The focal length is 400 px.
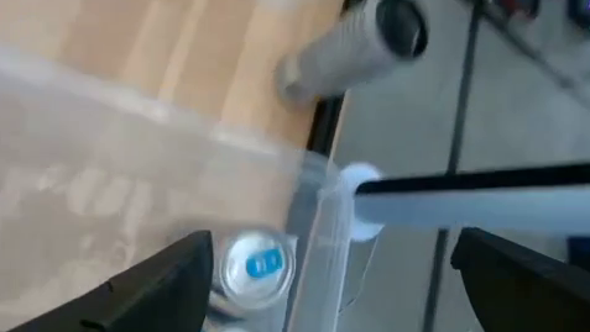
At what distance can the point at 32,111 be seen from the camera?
1.009 ft

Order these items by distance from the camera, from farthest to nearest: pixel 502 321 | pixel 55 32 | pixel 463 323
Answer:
pixel 463 323 → pixel 55 32 → pixel 502 321

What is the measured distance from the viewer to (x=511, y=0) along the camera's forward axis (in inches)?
80.13

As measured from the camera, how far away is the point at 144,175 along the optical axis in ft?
1.130

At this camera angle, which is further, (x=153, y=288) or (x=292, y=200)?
(x=292, y=200)

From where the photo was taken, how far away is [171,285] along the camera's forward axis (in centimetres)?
7.7

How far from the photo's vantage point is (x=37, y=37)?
315mm

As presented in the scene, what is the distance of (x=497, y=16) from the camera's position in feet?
6.555

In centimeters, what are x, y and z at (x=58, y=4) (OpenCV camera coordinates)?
(-19.1, -13.1, 32.6)

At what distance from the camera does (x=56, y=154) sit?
1.024ft

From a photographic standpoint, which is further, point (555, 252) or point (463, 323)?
point (555, 252)

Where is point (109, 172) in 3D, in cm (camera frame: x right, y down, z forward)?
(-15.4, 0.5, 33.1)

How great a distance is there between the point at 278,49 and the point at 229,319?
29.0 cm

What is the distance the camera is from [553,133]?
7.042ft

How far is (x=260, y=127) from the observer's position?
1.341 feet

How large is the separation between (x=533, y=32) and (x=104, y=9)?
238.8cm

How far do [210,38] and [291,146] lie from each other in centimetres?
13.2

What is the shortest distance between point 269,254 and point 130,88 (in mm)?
201

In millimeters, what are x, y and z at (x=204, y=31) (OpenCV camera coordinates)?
(-87, -129, 390)

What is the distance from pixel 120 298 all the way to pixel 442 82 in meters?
1.807

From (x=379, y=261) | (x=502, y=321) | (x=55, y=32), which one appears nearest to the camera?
(x=502, y=321)
